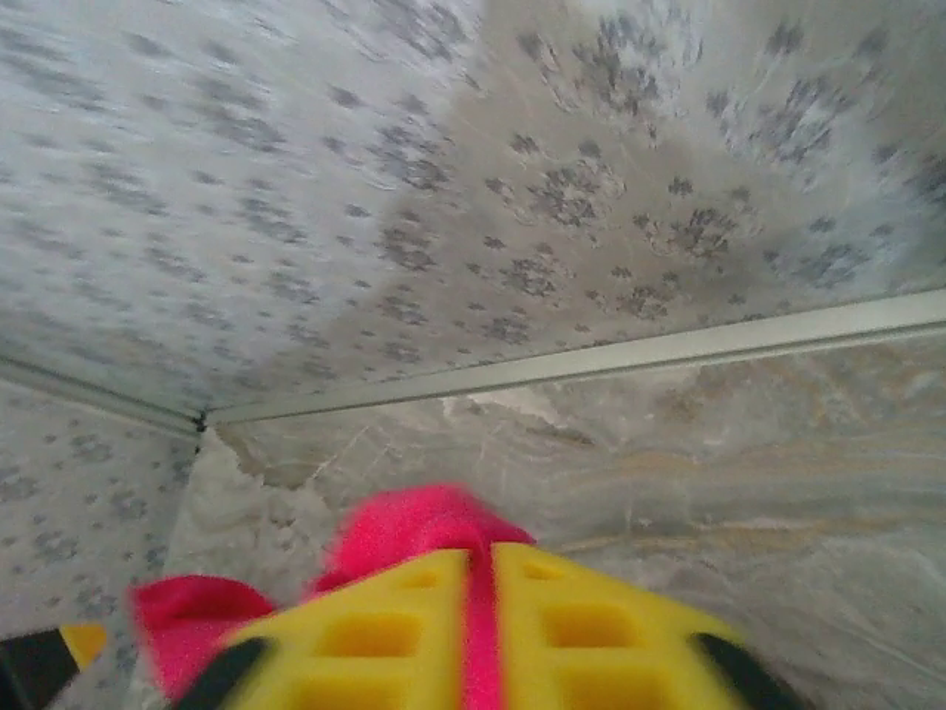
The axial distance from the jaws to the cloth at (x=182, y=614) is 19.3 centimetres.
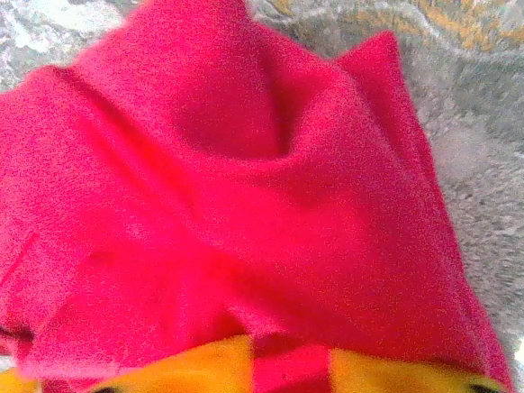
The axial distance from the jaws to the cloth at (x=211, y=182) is 2.1 centimetres.
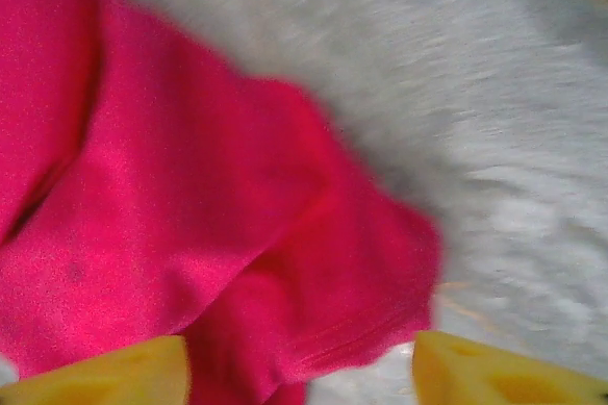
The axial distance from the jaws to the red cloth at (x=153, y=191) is 6.4 centimetres.
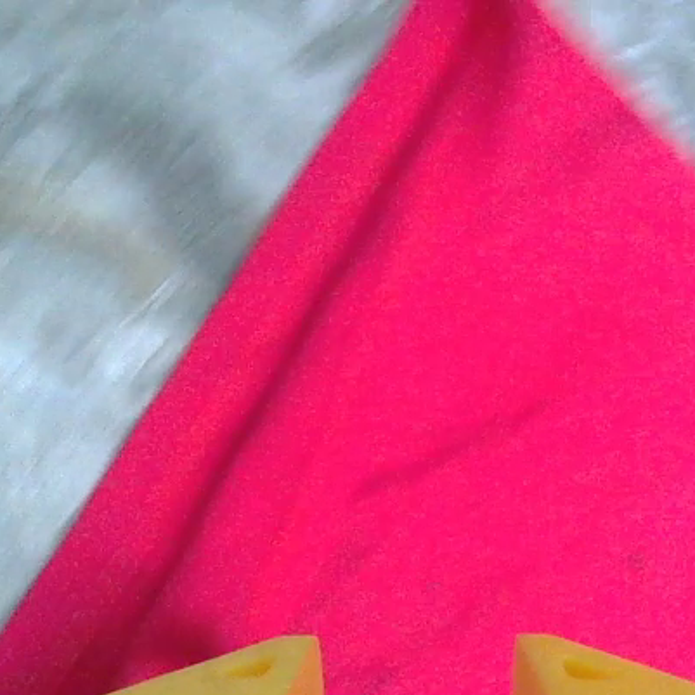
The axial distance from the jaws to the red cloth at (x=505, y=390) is 16.0 centimetres.
